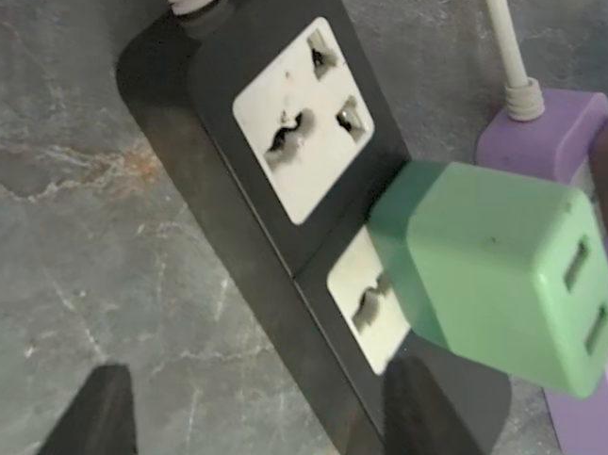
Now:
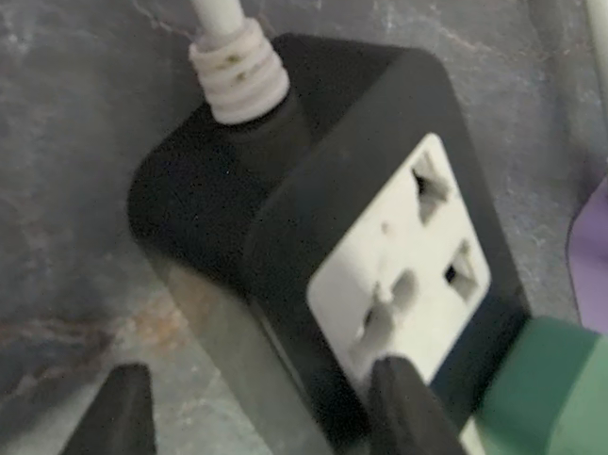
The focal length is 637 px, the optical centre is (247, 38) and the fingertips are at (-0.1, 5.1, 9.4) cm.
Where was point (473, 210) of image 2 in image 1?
[358, 77]
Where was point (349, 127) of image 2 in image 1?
[258, 5]
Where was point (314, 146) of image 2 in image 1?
[233, 14]
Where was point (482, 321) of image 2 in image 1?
[369, 158]
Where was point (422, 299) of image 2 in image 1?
[320, 131]
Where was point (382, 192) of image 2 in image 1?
[284, 51]
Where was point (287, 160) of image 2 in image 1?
[215, 25]
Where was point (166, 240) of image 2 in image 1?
[142, 87]
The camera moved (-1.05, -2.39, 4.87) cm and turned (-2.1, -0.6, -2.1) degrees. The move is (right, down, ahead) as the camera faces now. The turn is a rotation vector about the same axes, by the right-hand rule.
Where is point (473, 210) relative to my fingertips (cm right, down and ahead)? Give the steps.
Match in image 1: (358, 77)
Lens distortion: small
With the camera's turn undone = (358, 77) rotated by (2.1, 0.6, 2.1) degrees = (364, 58)
Disparity in y = 58 - 210 = -152 px
Pixels from centre = 58 - 38 = 20 px
Depth = (focal length × move down - pixels from centre × move ahead) / disparity = (637 × (-2.39) - 20 × 4.87) / (-152) = (-1522.43 - 97.4) / (-152) = -1619.83 / (-152) = 10.7 cm
Right of the camera ≈ 3.8 cm
Down from the camera ≈ 2.7 cm
From the fingertips = (right, down, depth) - fingertips = (3.8, 2.7, 10.7) - (-0.1, 5.1, 9.4) = (3.9, -2.4, 1.3) cm
Is that point where the fingertips would close? no
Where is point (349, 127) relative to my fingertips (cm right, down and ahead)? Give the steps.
Match in image 1: (258, 5)
Lens distortion: small
With the camera's turn undone = (258, 5) rotated by (2.1, 0.6, 2.1) degrees = (266, -18)
Disparity in y = -18 - 127 = -145 px
Pixels from centre = -18 - 38 = -56 px
Depth = (focal length × move down - pixels from centre × move ahead) / disparity = (637 × (-2.39) - (-56) × 4.87) / (-145) = (-1522.43 - (-272.72)) / (-145) = -1249.71 / (-145) = 8.6 cm
Right of the camera = (x - centre x) × depth / focal length = (349 - 247) × 8.6 / 637 = 1.4 cm
Down from the camera = (y - centre y) × depth / focal length = (127 - 38) × 8.6 / 637 = 1.2 cm
From the fingertips = (right, down, depth) - fingertips = (1.4, 1.2, 8.6) - (-0.1, 5.1, 9.4) = (1.5, -3.9, -0.8) cm
Is that point where the fingertips would close? no
